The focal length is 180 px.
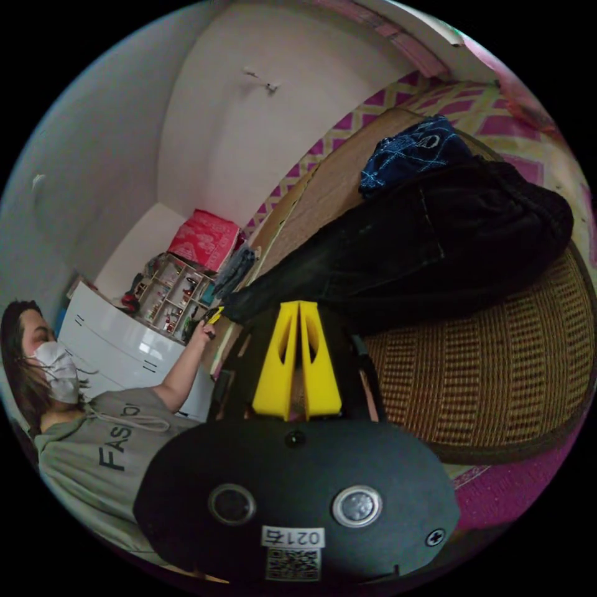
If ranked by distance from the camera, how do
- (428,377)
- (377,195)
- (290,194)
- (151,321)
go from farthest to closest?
(151,321)
(290,194)
(377,195)
(428,377)

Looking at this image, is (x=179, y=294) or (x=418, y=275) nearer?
(x=418, y=275)

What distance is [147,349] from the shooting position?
2019mm

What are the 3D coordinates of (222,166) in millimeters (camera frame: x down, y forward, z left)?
(-2047, 2013, 1163)

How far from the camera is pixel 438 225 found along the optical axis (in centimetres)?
19.2

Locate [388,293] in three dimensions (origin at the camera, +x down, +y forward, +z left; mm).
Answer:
(-14, 217, -116)

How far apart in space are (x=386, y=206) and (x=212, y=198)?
3.364 metres

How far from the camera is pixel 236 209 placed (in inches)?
108.71

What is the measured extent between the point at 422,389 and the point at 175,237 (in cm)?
380.2

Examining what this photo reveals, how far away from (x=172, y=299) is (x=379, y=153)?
142.32 inches

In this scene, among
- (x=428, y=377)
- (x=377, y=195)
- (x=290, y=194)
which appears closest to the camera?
(x=428, y=377)

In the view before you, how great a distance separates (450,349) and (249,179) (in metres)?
2.891

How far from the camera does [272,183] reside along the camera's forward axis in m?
2.140

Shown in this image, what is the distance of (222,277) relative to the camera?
1112mm

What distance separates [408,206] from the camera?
25.7cm

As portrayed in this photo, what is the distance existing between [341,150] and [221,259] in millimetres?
2569

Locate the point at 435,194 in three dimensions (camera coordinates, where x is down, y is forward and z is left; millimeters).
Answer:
(-183, 212, -226)

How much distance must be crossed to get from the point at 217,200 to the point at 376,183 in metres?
3.230

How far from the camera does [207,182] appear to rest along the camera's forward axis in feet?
7.610

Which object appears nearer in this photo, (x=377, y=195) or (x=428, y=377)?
(x=428, y=377)

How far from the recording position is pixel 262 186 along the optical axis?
7.302 feet

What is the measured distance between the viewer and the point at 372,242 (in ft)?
0.996

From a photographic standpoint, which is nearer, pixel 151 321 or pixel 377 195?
pixel 377 195
